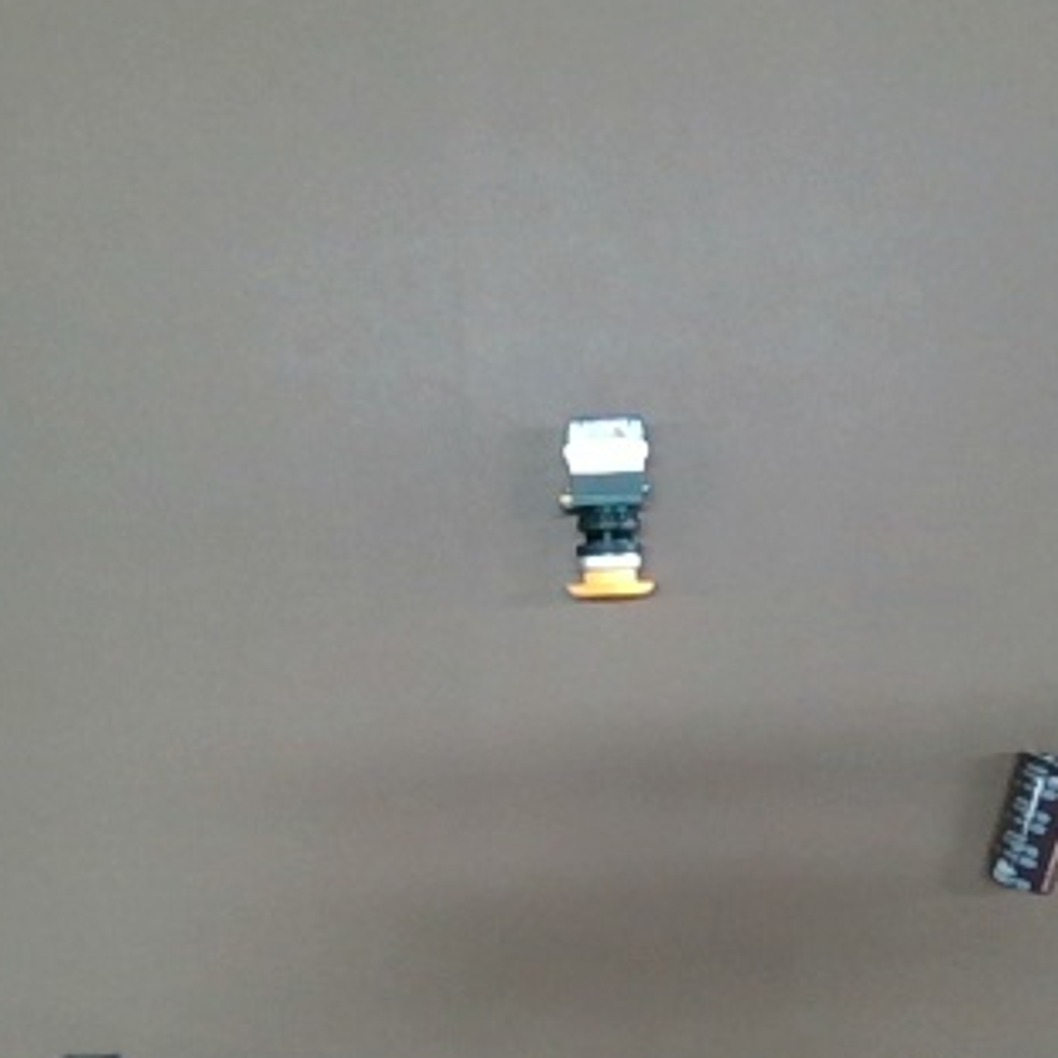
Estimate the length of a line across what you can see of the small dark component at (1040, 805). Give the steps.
Physical size ≈ 6.3 cm
Edges: (1017, 886), (1055, 756)
Size in the image = √((1055 - 1017)² + (886 - 756)²) = 135 px
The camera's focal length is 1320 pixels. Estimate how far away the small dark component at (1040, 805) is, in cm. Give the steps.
Distance = focal length × physical size / size in the image = 1320 × 6.3 / 135 = 61.6 cm
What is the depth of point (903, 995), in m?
0.637
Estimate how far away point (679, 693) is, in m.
0.622
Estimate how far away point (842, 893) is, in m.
0.632
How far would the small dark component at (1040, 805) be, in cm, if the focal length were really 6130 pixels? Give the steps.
Distance = focal length × physical size / size in the image = 6130 × 6.3 / 135 = 286.1 cm
